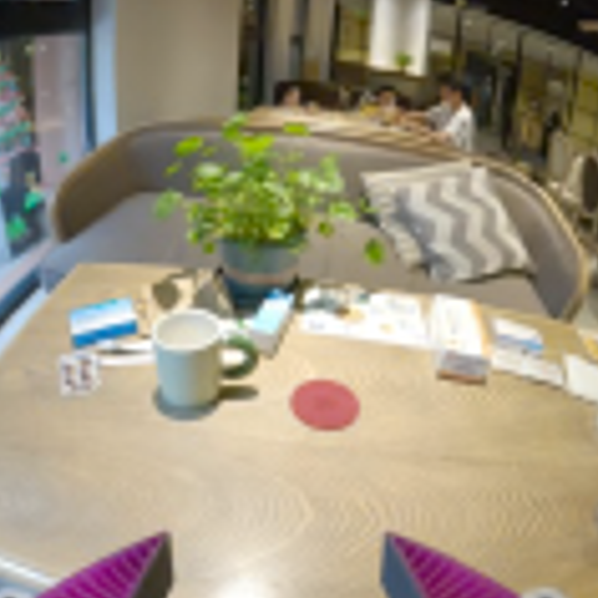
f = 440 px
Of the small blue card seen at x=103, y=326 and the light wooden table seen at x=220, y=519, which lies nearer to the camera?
the light wooden table
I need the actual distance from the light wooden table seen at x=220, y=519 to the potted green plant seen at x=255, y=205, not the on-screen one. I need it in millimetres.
~443 millimetres
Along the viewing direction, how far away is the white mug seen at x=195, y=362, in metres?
~0.492 metres
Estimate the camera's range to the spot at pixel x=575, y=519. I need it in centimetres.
~41.9 centimetres
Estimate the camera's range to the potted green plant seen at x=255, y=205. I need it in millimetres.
~656 millimetres
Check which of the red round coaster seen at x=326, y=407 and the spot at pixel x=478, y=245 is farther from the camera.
the spot at pixel x=478, y=245
